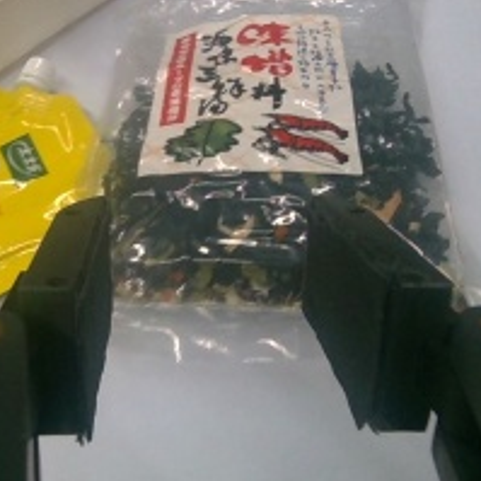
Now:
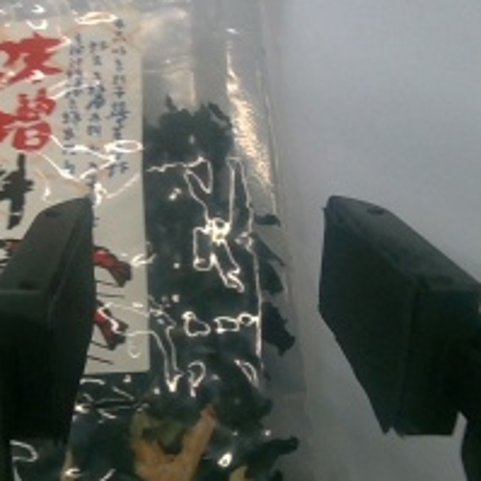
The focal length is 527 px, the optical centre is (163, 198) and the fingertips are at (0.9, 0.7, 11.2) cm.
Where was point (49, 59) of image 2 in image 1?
[284, 35]
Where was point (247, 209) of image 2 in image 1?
[412, 114]
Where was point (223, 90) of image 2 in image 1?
[394, 60]
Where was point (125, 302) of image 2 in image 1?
[345, 146]
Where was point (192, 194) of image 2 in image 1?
[378, 105]
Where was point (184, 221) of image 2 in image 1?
[375, 115]
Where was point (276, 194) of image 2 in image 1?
[429, 109]
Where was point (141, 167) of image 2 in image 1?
[350, 88]
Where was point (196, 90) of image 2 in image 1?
[376, 59]
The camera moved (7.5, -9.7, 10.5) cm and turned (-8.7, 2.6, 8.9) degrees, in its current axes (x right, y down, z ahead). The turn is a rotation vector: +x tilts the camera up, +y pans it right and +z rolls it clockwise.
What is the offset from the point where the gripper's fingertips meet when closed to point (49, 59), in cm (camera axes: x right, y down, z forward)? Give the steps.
Match in image 1: (284, 35)
Lens distortion: small
With the camera's turn undone = (284, 35) rotated by (8.7, -2.6, -8.9) degrees = (232, -72)
Parallax in x = 232 − 49 = 183 px
Pixels from centre = 232 − 163 = 69 px
Depth = (focal length × move right − pixels from centre × move ahead) / parallax = (527 × 7.5 − 69 × 10.5) / 183 = (3952.5 − 724.5) / 183 = 3228 / 183 = 17.6 cm
Right of the camera = (x − centre x) × depth / focal length = (49 − 163) × 17.6 / 527 = -3.8 cm
Down from the camera = (y − centre y) × depth / focal length = (59 − 198) × 17.6 / 527 = -4.6 cm
Offset = (right, down, depth) − fingertips = (-3.8, -4.6, 17.6) − (0.9, 0.7, 11.2) = (-4.7, -5.3, 6.4) cm
Between the fingers? no
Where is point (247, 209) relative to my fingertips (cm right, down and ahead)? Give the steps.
Match in image 1: (412, 114)
Lens distortion: small
With the camera's turn undone = (412, 114) rotated by (8.7, -2.6, -8.9) degrees = (371, -5)
Parallax in y = -5 − 209 = -214 px
Pixels from centre = -5 − 198 = -203 px
Depth = (focal length × move down − pixels from centre × move ahead) / parallax = (527 × (-9.7) − (-203) × 10.5) / (-214) = (-5111.9 − (-2131.5)) / (-214) = -2980.4 / (-214) = 13.9 cm
Right of the camera = (x − centre x) × depth / focal length = (247 − 163) × 13.9 / 527 = 2.2 cm
Down from the camera = (y − centre y) × depth / focal length = (209 − 198) × 13.9 / 527 = 0.3 cm
Offset = (right, down, depth) − fingertips = (2.2, 0.3, 13.9) − (0.9, 0.7, 11.2) = (1.3, -0.4, 2.7) cm
Between the fingers? no
